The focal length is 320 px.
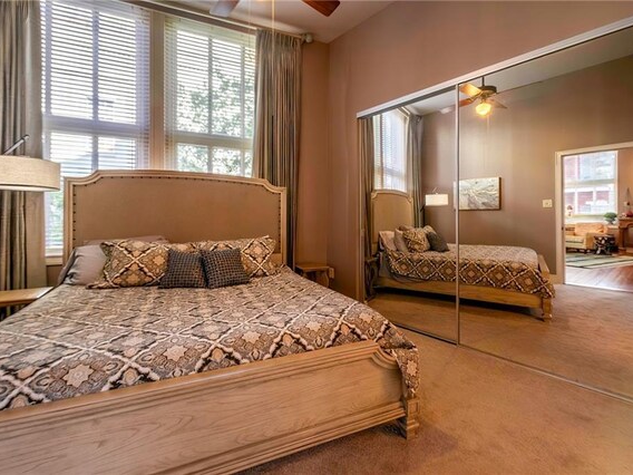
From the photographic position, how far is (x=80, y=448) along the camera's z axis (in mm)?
1116

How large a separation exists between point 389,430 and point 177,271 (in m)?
1.80

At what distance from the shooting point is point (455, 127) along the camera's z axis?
2.96 m

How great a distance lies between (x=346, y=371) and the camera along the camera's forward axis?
5.10 feet

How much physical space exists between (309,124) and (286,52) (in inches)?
34.3

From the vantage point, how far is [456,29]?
2795 millimetres

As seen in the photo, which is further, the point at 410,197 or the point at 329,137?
the point at 329,137

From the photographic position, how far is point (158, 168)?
11.2ft

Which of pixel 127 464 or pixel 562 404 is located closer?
pixel 127 464

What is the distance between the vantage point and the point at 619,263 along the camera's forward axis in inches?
96.0

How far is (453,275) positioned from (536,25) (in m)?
2.07

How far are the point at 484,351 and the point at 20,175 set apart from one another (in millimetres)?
3872

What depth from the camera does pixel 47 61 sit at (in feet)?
9.76

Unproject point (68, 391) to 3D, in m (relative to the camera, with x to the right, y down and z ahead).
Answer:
(-0.86, 0.54, 1.12)

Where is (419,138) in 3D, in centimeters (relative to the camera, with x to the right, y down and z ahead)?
(104, -100, 326)

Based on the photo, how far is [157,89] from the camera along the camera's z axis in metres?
3.38

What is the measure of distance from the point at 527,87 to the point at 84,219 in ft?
13.4

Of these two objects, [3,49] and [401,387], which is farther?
[3,49]

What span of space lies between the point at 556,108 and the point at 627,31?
76 centimetres

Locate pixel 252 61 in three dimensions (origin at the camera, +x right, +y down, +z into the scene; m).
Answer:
(-0.77, -2.10, 3.86)

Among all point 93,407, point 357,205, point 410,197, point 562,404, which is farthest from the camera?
point 357,205

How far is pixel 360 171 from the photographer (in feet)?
12.8

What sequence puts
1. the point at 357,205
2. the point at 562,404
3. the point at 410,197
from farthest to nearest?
the point at 357,205 → the point at 410,197 → the point at 562,404
